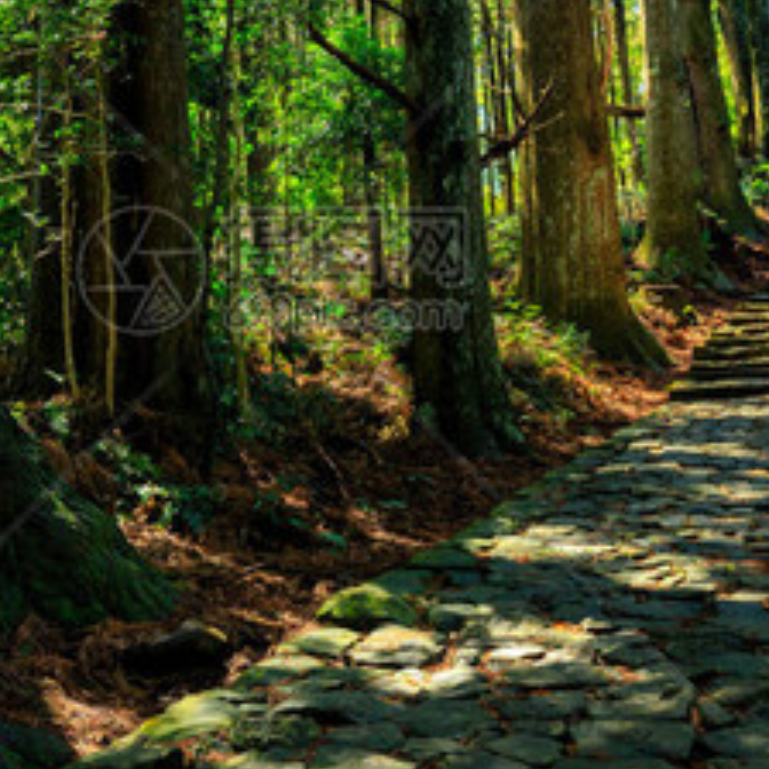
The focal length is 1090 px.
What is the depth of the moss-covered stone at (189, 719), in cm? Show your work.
Edge pixels: (137, 731), (237, 704)
Actual span ≈ 33.3 cm
Span in pixels = sqrt((237 - 137)^2 + (731 - 704)^2) = 104 px
Depth = focal length * actual span / span in pixels = 1090 * 33.3 / 104 = 349.0 cm
